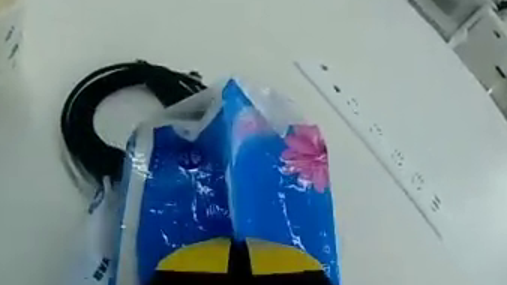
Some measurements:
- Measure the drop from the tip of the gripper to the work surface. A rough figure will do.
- 99 millimeters.
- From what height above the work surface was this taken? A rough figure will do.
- 219 millimeters.
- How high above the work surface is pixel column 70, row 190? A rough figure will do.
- 0 millimeters.
